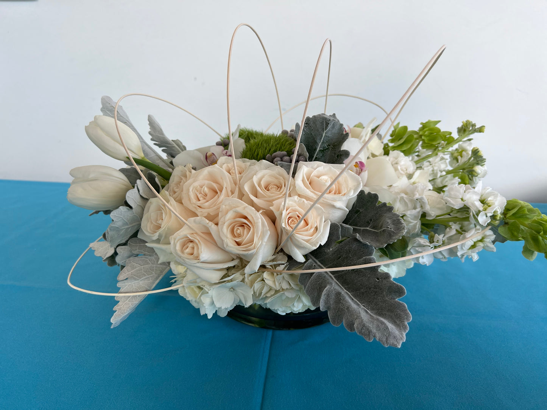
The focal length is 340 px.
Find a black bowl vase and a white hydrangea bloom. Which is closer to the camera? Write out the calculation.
Black bowl vase: at (277, 319), depth ≈ 30.1 cm
White hydrangea bloom: at (213, 291), depth ≈ 24.2 cm
Depths: 24.2 < 30.1
Closer to the camera: white hydrangea bloom
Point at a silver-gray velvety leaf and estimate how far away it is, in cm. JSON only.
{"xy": [355, 291], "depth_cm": 22.3}
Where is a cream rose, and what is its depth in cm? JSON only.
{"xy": [198, 250], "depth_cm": 22.4}
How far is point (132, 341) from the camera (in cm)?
30.5
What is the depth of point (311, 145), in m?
0.270
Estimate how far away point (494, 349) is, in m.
0.296
